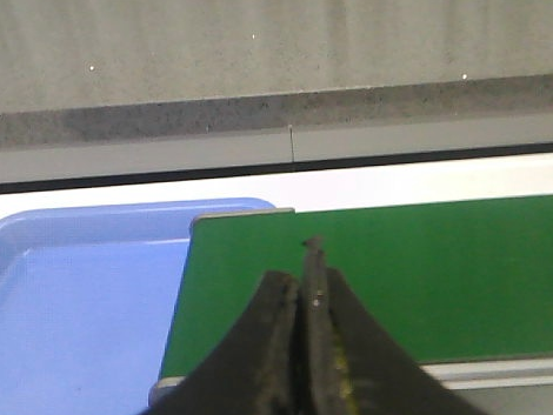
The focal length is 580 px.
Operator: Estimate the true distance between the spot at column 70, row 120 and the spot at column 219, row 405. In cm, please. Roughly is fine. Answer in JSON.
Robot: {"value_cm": 56}
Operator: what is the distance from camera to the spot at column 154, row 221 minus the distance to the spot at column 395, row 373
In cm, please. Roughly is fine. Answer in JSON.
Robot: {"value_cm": 45}
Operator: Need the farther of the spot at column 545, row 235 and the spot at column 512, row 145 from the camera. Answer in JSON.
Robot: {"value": "spot at column 512, row 145"}
